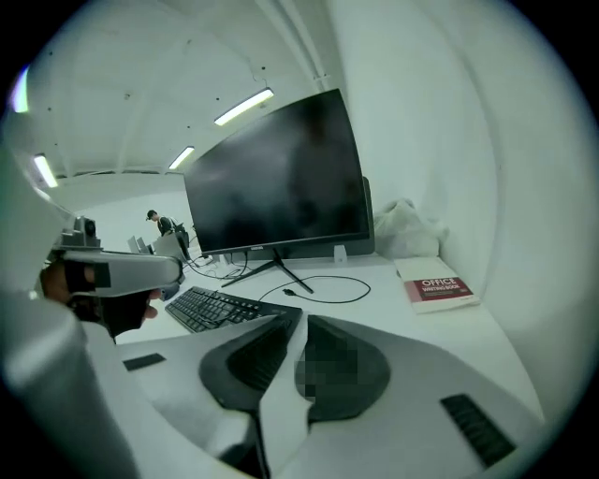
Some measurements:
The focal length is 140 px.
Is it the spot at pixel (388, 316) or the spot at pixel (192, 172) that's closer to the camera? The spot at pixel (388, 316)
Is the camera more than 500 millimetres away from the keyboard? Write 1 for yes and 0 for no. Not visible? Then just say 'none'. 0
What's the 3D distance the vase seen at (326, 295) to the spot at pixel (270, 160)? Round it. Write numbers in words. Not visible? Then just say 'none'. none
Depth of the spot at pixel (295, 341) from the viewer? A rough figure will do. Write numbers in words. Two hundred three millimetres
